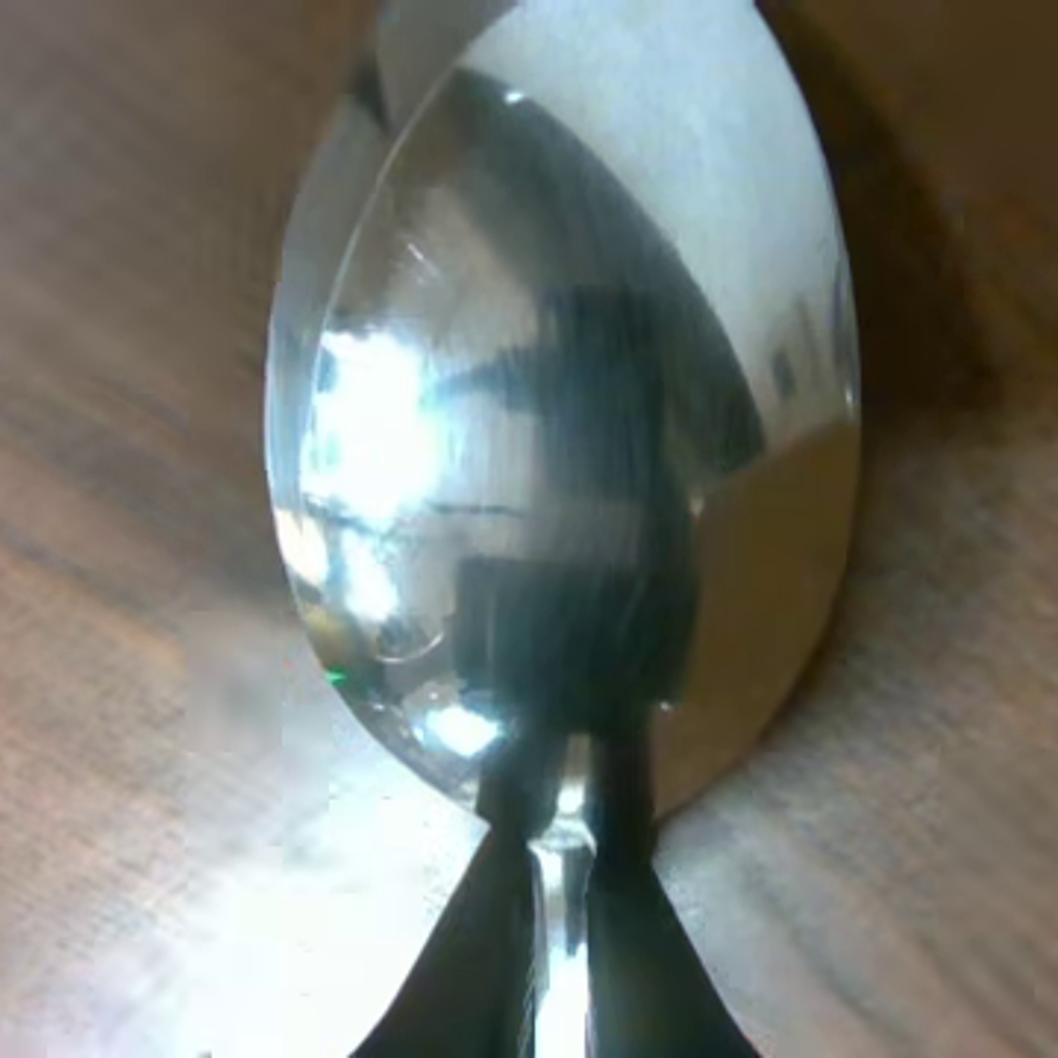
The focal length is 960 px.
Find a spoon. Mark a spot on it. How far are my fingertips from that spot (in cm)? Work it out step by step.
Where the fingertips would meet: at (553, 875), depth ≈ 9.5 cm
Spoon: at (559, 395), depth ≈ 7.1 cm
Ahead = object depth - fingertip depth = 7.1 - 9.5 = -2.4 cm
Right of the fingertips ≈ 0.1 cm
Down from the fingertips ≈ -4.5 cm
Distance = √(ahead² + right² + down²) = √((-2.4)² + 0.1² + (-4.5)²) = 5.1 cm
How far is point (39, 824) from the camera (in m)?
0.098
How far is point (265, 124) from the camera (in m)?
0.069
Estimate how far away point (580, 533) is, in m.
0.074
